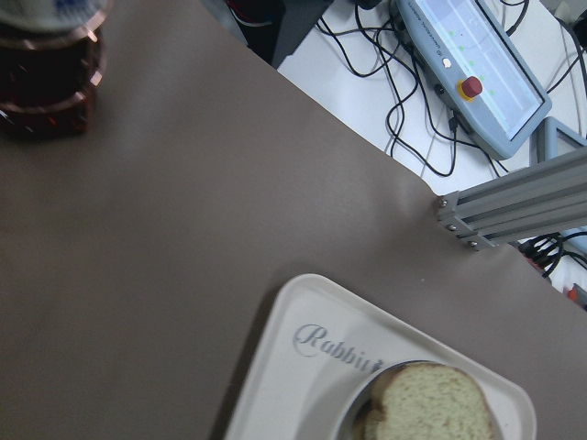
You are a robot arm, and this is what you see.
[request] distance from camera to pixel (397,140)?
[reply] Its depth is about 0.585 m.
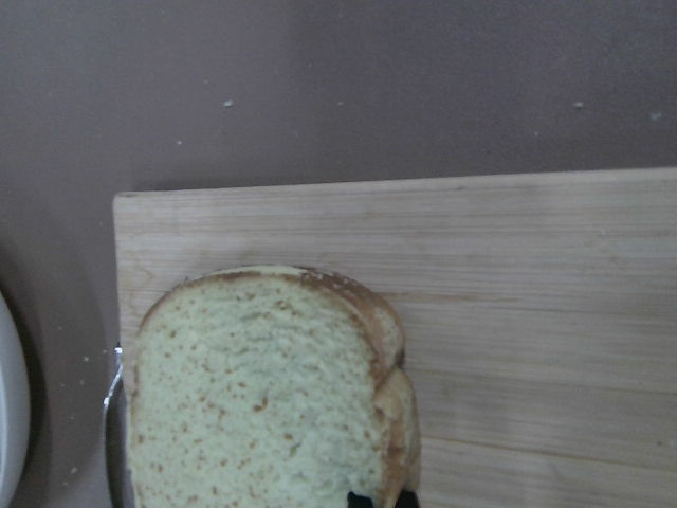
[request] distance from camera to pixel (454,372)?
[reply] Its depth is about 0.161 m.
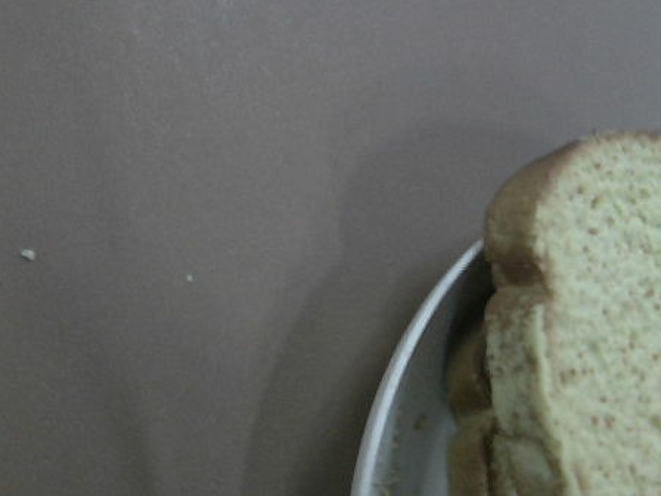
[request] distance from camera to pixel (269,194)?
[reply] Its depth is about 0.174 m.
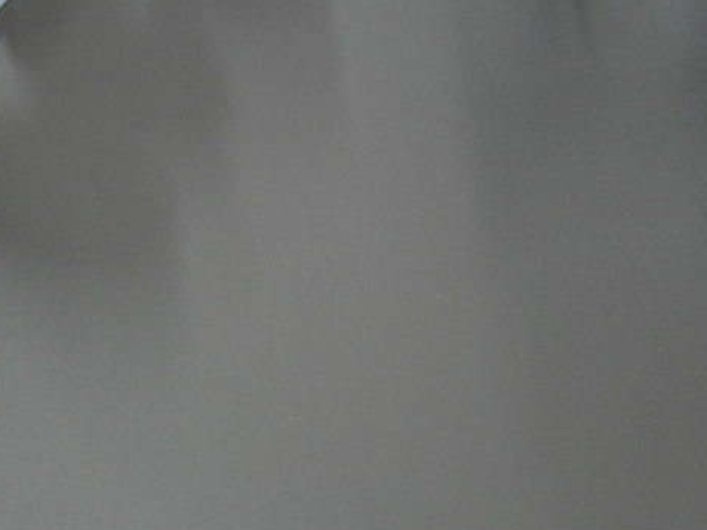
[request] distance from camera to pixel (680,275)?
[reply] Its depth is about 0.335 m.
